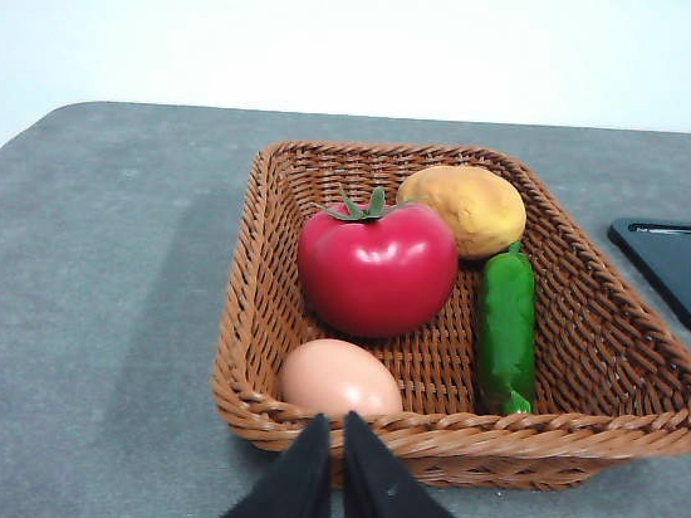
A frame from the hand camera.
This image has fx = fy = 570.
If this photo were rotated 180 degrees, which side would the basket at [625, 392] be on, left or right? left
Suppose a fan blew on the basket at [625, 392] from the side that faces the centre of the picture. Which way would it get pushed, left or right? right
